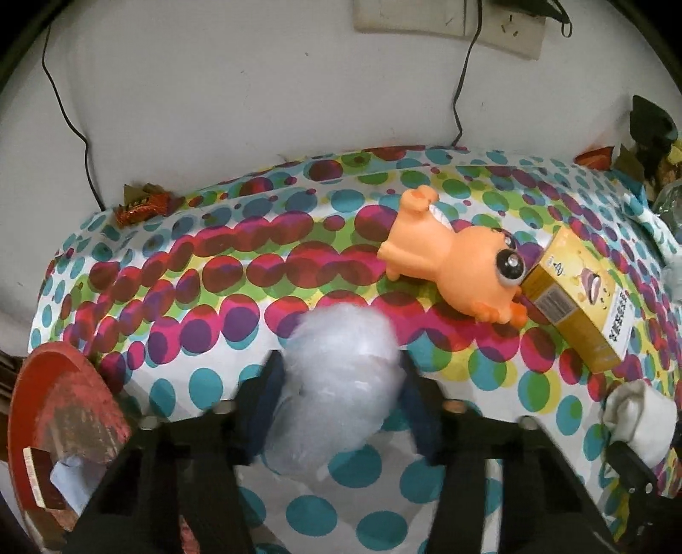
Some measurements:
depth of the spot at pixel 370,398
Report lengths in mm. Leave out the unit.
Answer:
87
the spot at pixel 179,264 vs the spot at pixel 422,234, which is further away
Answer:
spot at pixel 179,264
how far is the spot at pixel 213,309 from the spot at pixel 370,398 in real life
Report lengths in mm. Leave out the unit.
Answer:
110
